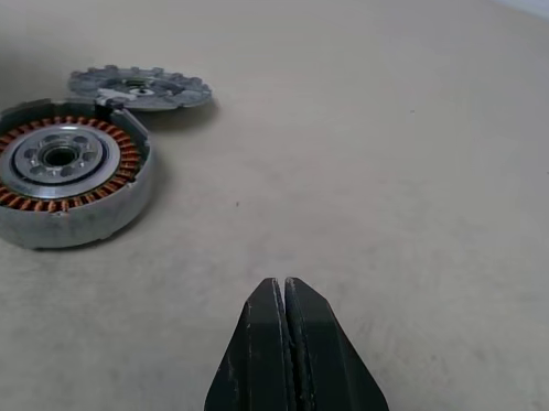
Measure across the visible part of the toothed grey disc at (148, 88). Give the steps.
True span ≈ 8.0 cm
Edge pixels: (68, 85), (210, 92)
Apparent span = √((210 - 68)² + (92 - 85)²) = 142 px
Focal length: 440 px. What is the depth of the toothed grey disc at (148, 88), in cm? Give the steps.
Distance from the camera = focal length × true span / apparent span = 440 × 8.0 / 142 = 24.8 cm
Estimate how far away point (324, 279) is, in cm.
18.3
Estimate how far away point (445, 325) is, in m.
0.17
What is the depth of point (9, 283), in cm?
16.7
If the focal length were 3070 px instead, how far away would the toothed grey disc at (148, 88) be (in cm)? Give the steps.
Distance from the camera = focal length × true span / apparent span = 3070 × 8.0 / 142 = 173.0 cm
